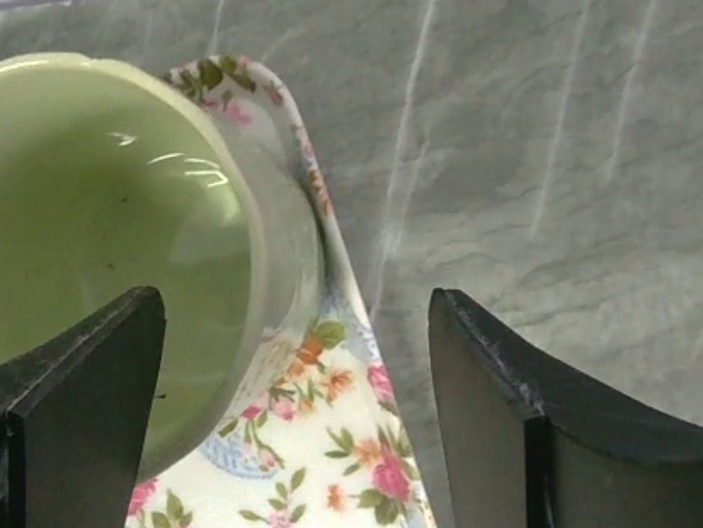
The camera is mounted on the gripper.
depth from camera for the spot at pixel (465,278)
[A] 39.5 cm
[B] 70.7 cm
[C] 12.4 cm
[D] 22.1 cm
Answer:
D
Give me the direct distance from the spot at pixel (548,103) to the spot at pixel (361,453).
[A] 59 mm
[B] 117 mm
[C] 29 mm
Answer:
B
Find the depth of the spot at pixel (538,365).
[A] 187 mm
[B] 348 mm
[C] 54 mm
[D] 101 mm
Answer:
D
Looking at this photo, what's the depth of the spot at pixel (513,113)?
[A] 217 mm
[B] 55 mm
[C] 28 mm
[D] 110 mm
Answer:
A
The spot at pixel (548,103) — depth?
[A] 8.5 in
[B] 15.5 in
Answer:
A
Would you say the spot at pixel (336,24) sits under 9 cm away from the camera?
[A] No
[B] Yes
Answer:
A
